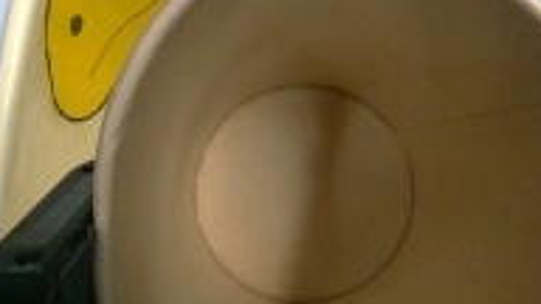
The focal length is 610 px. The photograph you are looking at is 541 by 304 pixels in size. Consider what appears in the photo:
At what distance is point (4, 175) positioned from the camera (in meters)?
0.205

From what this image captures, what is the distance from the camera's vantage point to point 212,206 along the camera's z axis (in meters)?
0.148

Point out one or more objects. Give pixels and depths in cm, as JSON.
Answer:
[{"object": "cup", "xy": [362, 257], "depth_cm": 14.5}, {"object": "bucket", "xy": [305, 206], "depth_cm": 14.8}]

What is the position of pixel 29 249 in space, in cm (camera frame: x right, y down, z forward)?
(-2.6, 1.1, 6.8)

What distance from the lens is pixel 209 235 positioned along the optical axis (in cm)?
14.9

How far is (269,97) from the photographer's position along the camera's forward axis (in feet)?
0.470

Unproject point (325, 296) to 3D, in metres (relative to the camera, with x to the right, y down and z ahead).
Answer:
(0.014, 0.035, 0.147)

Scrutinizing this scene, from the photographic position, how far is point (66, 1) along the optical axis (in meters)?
0.229

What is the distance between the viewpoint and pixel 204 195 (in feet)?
0.485

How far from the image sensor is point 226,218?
14.9cm

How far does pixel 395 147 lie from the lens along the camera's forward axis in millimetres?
141
